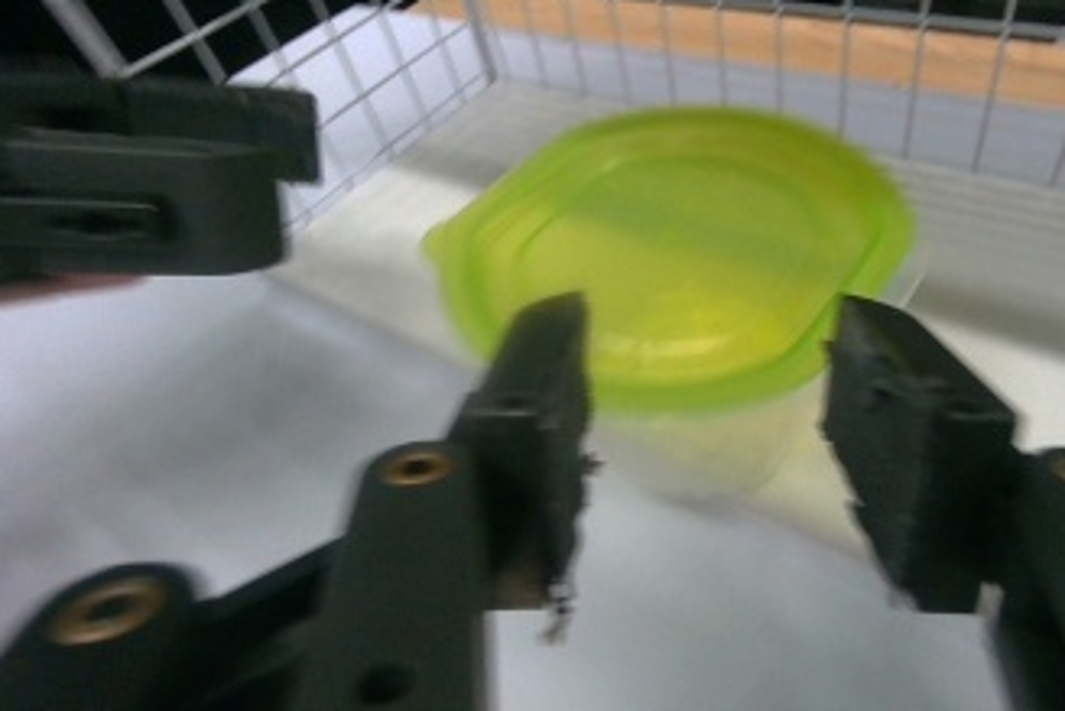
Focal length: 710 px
Query: In this image, is the green lid narrower than 8 in? Format: JSON
Result: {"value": true}
Query: How far off is the green lid from whoever took this picture (inches)? A rough figure will do. Format: JSON
Result: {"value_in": 7}
